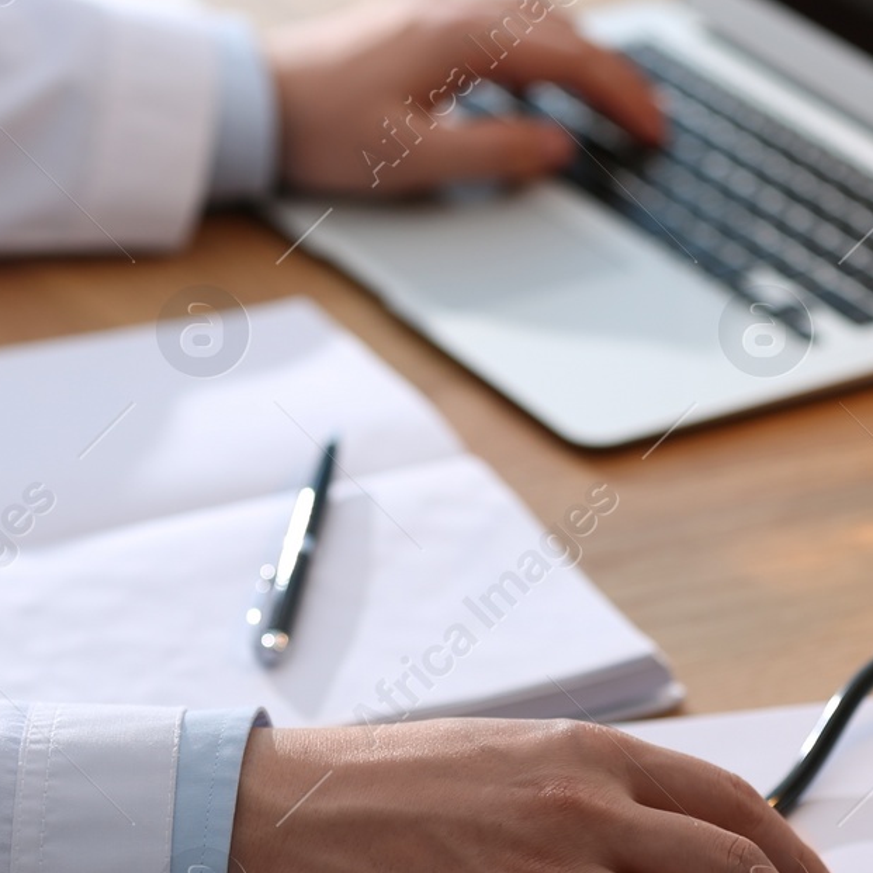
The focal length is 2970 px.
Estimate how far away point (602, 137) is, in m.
1.200
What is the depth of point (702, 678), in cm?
89.5
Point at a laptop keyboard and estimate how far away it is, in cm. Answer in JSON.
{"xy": [742, 197], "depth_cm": 114.3}
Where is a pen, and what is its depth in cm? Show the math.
Location: (293, 564)
Endpoints: (259, 662), (335, 437)
Span in the image = sqrt((335 - 259)**2 + (662 - 437)**2) = 237 px
Actual span ~ 7.2 cm
Distance = focal length * actual span / span in the image = 2970 * 7.2 / 237 = 90.2 cm
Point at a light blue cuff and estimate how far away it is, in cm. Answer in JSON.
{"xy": [204, 858], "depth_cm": 77.0}
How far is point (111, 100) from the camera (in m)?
1.137
